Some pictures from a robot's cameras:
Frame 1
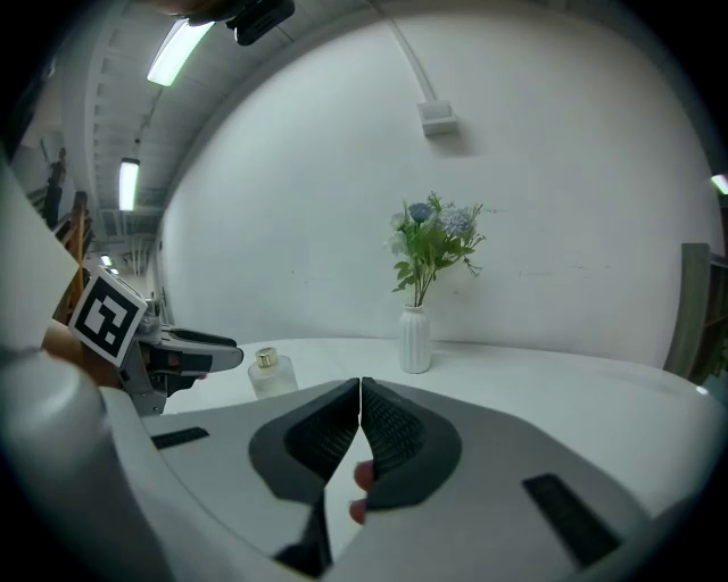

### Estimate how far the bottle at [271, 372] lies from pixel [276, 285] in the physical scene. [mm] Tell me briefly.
Somewhere around 454 mm.

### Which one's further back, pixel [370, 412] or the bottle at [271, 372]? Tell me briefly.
My answer is the bottle at [271, 372].

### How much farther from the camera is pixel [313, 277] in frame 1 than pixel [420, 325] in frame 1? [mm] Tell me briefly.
Estimated 241 mm.

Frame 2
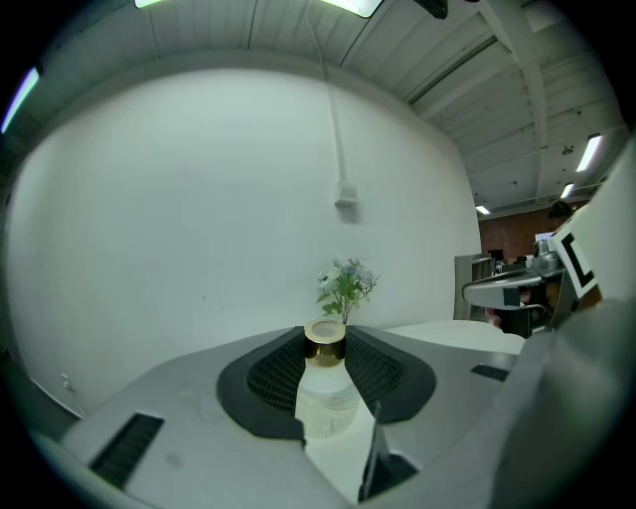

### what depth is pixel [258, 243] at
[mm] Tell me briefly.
458 mm.

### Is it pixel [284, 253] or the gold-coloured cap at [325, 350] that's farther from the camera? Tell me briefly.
Pixel [284, 253] lies farther out.

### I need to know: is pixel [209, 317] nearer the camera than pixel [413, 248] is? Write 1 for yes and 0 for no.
1

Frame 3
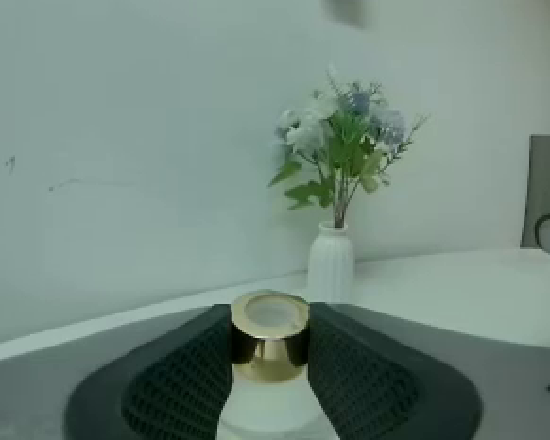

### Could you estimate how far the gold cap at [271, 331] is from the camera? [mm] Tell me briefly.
107 mm from the camera.

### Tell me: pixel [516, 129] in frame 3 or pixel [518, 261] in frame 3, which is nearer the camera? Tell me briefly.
Should be pixel [518, 261] in frame 3.

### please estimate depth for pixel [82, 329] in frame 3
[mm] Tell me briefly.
Around 316 mm.

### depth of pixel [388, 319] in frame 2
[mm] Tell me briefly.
Roughly 623 mm from the viewpoint.

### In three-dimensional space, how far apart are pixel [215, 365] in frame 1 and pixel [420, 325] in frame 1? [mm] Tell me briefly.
roughly 291 mm

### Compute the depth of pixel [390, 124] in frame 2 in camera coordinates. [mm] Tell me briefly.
771 mm or so.

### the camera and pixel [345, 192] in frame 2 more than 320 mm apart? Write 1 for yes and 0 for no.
1

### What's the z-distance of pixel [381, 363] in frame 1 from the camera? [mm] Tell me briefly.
Close to 338 mm.

